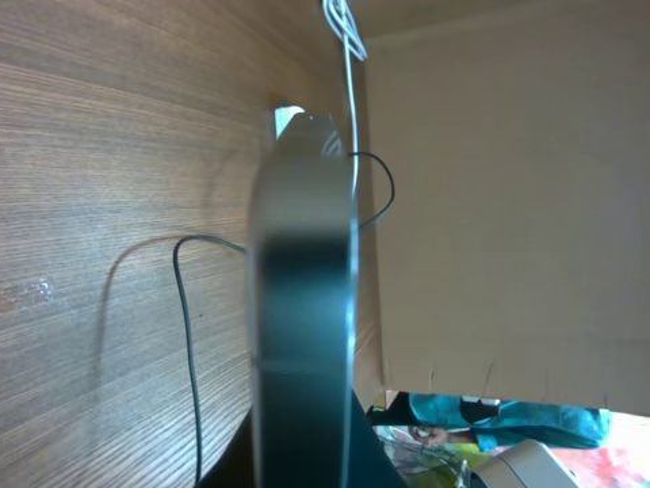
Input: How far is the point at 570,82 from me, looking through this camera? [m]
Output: Approx. 0.812 metres.
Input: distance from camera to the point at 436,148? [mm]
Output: Approx. 909 millimetres.
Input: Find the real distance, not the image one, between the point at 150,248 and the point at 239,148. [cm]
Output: Approx. 18.1 centimetres.
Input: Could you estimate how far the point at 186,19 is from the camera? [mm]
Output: Approx. 435 millimetres.
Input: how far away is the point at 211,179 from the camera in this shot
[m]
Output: Approx. 0.464 metres.
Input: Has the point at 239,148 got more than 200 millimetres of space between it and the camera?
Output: Yes.
